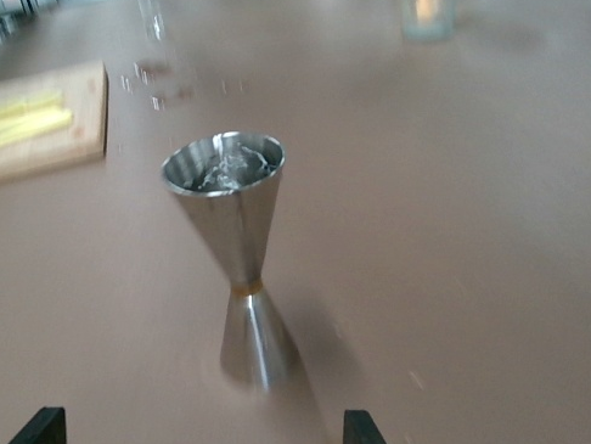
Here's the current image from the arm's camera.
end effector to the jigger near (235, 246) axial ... 0.03 m
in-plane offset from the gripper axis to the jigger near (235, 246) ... 0.01 m right / 0.06 m up
